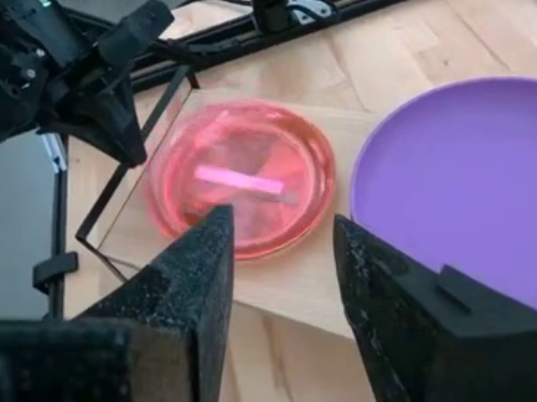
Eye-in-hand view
(1) From the camera, how far is the purple plate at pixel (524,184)? Answer in a sentence.
Solution: It's 0.308 meters away.
(2) Left or right of the gripper: the purple plate? Tell me briefly.
Solution: Right, judging by the image.
